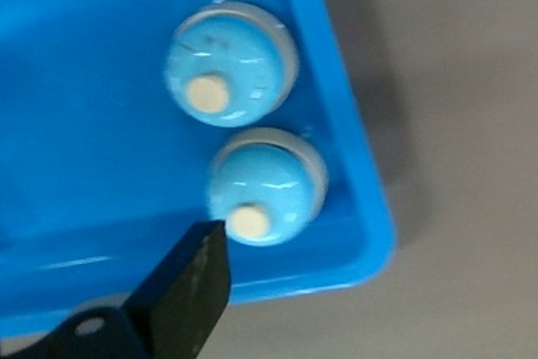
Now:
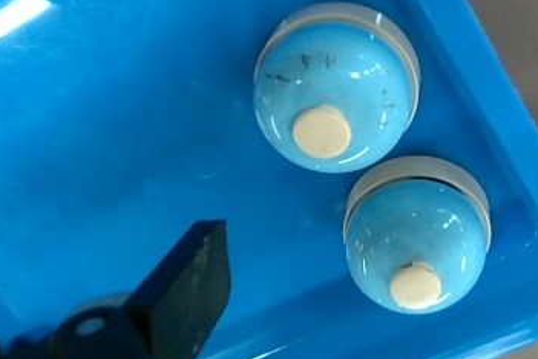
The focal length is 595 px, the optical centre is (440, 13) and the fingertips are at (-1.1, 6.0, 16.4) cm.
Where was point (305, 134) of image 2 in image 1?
[196, 92]
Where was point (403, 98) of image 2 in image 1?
[275, 85]
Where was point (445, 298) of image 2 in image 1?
[272, 238]
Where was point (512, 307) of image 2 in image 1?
[322, 259]
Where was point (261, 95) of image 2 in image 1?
[172, 57]
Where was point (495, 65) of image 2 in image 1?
[342, 78]
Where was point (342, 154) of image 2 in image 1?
[219, 113]
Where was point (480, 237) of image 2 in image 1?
[309, 199]
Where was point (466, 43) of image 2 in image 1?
[325, 58]
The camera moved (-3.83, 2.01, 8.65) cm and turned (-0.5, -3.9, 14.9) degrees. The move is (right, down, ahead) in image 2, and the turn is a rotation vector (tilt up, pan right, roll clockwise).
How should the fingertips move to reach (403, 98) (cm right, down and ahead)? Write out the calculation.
In image 1: (275, 85)
Lens distortion: small
Without the rotation = (275, 85) rotated by (0.5, 3.9, -14.9) degrees = (340, 113)
Shift in x = 340 - 403 = -63 px
Pixels from centre = 340 - 440 = -100 px
Depth = (focal length * move right - pixels from centre * move ahead) / shift = (595 * (-3.83) - (-100) * 8.65) / (-63) = (-2278.85 - (-865)) / (-63) = -1413.85 / (-63) = 22.4 cm
Right of the camera = (x - centre x) * depth / focal length = (403 - 440) * 22.4 / 595 = -1.4 cm
Down from the camera = (y - centre y) * depth / focal length = (98 - 13) * 22.4 / 595 = 3.2 cm
Offset = (right, down, depth) - fingertips = (-1.4, 3.2, 22.4) - (-1.1, 6.0, 16.4) = (-0.3, -2.8, 6.0) cm
Between the fingers? no
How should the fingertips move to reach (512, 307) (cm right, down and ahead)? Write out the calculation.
In image 1: (322, 259)
Lens distortion: small
Without the rotation = (322, 259) rotated by (0.5, 3.9, -14.9) degrees = (429, 268)
Shift in x = 429 - 512 = -83 px
Pixels from centre = 429 - 440 = -11 px
Depth = (focal length * move right - pixels from centre * move ahead) / shift = (595 * (-3.83) - (-11) * 8.65) / (-83) = (-2278.85 - (-95.15)) / (-83) = -2183.7 / (-83) = 26.3 cm
Right of the camera = (x - centre x) * depth / focal length = (512 - 440) * 26.3 / 595 = 3.2 cm
Down from the camera = (y - centre y) * depth / focal length = (307 - 13) * 26.3 / 595 = 13.0 cm
Offset = (right, down, depth) - fingertips = (3.2, 13.0, 26.3) - (-1.1, 6.0, 16.4) = (4.3, 7.0, 9.9) cm
Between the fingers? no
